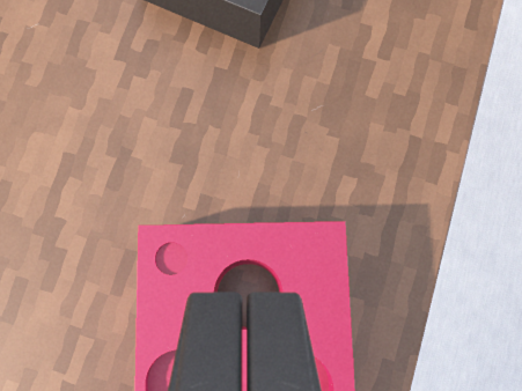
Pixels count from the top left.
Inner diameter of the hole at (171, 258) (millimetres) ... 23
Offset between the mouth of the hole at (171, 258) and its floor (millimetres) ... 4
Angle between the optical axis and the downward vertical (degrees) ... 11
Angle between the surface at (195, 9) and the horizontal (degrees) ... 90
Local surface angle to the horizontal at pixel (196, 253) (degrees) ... 0
